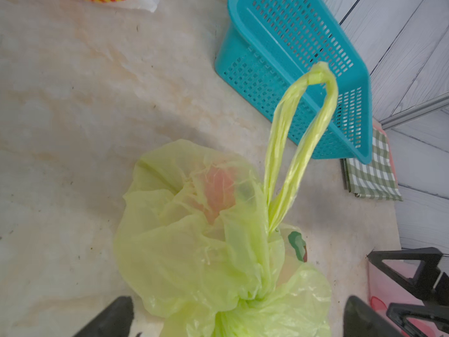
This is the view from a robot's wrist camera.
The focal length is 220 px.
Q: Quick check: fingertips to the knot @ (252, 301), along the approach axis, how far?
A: Looks like 2.7 centimetres.
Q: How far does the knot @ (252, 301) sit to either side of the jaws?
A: 1.4 centimetres right, roughly.
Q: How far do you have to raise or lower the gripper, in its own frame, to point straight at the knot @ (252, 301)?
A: It's 3.9 centimetres down in the gripper's frame.
